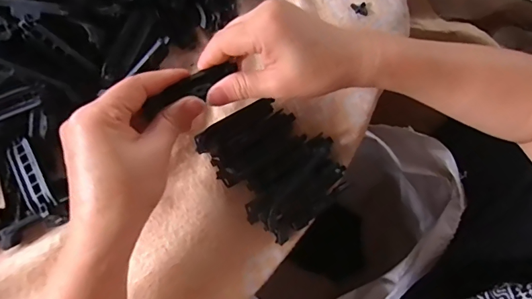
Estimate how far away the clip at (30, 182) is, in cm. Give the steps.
Edge pixels: (12, 143), (48, 215)
Actual size: about 6.1 cm
Apparent size = sqrt((48 - 12)^2 + (215 - 143)^2) = 80 px
Focal length: about 380 px
Distance from the camera = focal length * actual size / apparent size = 380 * 6.1 / 80 = 29.0 cm
